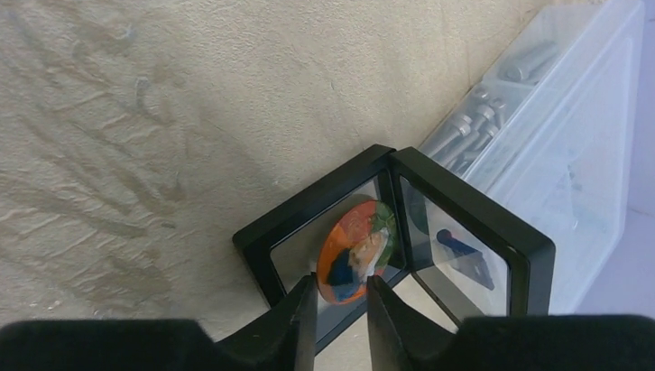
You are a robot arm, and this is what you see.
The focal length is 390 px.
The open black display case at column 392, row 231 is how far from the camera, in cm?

15.6 centimeters

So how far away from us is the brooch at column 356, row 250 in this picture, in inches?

5.7 inches

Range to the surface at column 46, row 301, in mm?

105 millimeters

